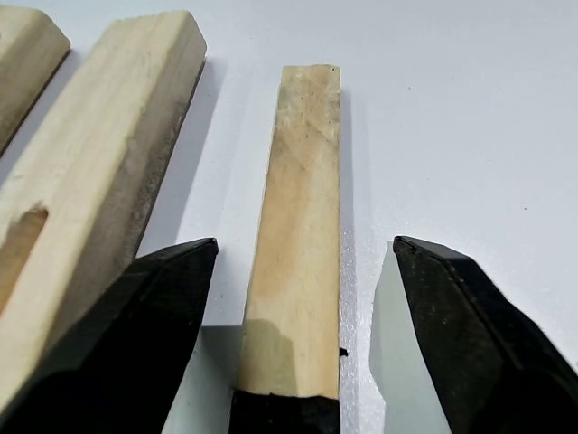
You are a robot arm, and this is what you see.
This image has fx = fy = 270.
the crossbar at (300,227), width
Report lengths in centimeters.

3 centimeters

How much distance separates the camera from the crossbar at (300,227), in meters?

0.09 meters

